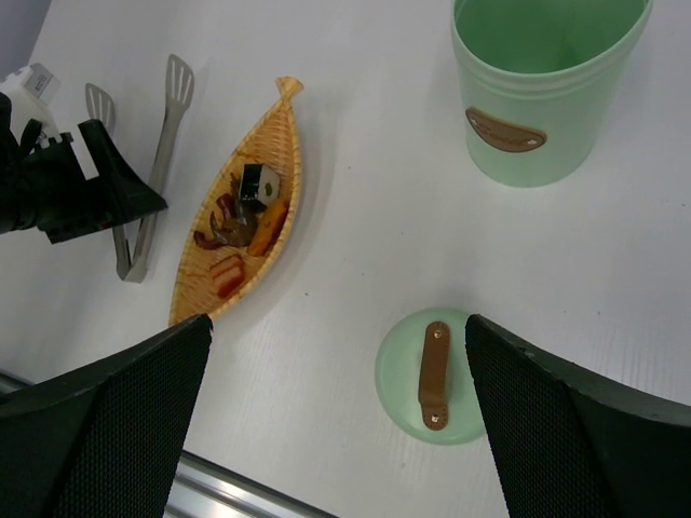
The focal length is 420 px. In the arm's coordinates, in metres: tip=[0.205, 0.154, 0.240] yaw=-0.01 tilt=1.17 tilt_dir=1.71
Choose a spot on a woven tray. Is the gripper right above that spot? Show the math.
Woven tray: at (272, 142)
Spot straight below the gripper: (424, 353)
Gap right in the picture ≈ -0.144 m
Gap up in the picture ≈ 0.213 m
Picture right, in the arm's axes = (cos(yaw), sin(yaw)) = (cos(-0.01), sin(-0.01)) = (1.000, -0.010)
Picture up, in the arm's axes = (-sin(yaw), cos(yaw)) = (0.010, 1.000)
Move = gap right × picture right + gap up × picture up = -0.144 × (1.000, -0.010) + 0.213 × (0.010, 1.000) = (-0.142, 0.214) m
Target = tip + move = (0.205, 0.154) + (-0.142, 0.214) = (0.063, 0.368) m
Length of the move = √((-0.142)² + 0.214²) = 0.257 m
Lined up (within 0.02 m)? 0.257 ≥ 0.02, so no
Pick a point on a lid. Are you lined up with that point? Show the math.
Lid: at (400, 358)
Spot straight below the gripper: (424, 353)
Gap right in the picture ≈ -0.021 m
Gap up in the picture ≈ -0.003 m
Picture right, in the arm's axes = (cos(yaw), sin(yaw)) = (cos(-0.01), sin(-0.01)) = (1.000, -0.010)
Picture up, in the arm's axes = (-sin(yaw), cos(yaw)) = (0.010, 1.000)
Move = gap right × picture right + gap up × picture up = -0.021 × (1.000, -0.010) + (-0.003) × (0.010, 1.000) = (-0.021, -0.003) m
Target = tip + move = (0.205, 0.154) + (-0.021, -0.003) = (0.184, 0.151) m
Length of the move = √((-0.021)² + (-0.003)²) = 0.021 m
Lined up (within 0.02 m)? 0.021 ≥ 0.02, so no
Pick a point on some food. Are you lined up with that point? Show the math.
Food: at (272, 220)
Spot straight below the gripper: (424, 353)
Gap right in the picture ≈ -0.135 m
Gap up in the picture ≈ 0.125 m
Picture right, in the arm's axes = (cos(yaw), sin(yaw)) = (cos(-0.01), sin(-0.01)) = (1.000, -0.010)
Picture up, in the arm's axes = (-sin(yaw), cos(yaw)) = (0.010, 1.000)
Move = gap right × picture right + gap up × picture up = -0.135 × (1.000, -0.010) + 0.125 × (0.010, 1.000) = (-0.134, 0.126) m
Target = tip + move = (0.205, 0.154) + (-0.134, 0.126) = (0.071, 0.280) m
Length of the move = √((-0.134)² + 0.126²) = 0.184 m
Lined up (within 0.02 m)? 0.184 ≥ 0.02, so no
